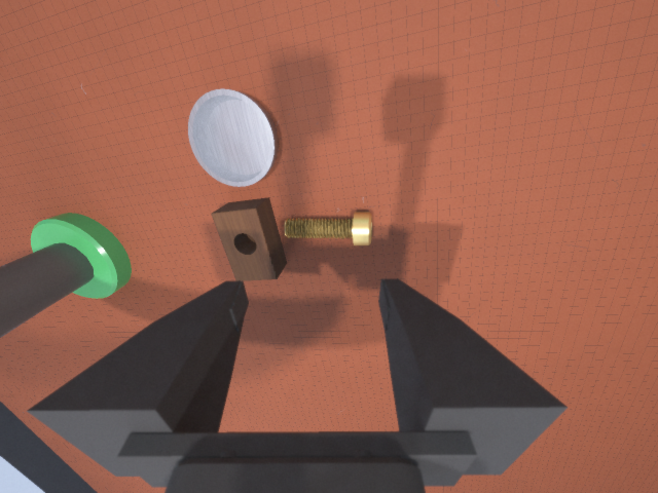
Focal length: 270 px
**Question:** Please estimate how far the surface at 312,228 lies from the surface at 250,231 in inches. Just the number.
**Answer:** 2

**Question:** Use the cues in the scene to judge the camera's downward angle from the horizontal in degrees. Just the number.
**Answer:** 61

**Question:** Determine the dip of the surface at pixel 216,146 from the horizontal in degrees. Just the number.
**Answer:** 1

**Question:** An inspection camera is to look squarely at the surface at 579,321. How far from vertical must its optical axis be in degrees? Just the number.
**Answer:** 0

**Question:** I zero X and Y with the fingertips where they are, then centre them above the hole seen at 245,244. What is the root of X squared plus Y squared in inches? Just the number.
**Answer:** 3

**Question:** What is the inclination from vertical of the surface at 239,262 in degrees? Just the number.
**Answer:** 90

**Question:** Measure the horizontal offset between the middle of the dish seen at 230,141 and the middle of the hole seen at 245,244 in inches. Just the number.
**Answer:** 3

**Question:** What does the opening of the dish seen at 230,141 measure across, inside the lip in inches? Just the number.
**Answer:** 2

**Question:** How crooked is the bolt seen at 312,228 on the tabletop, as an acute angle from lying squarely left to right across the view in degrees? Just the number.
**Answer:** 3

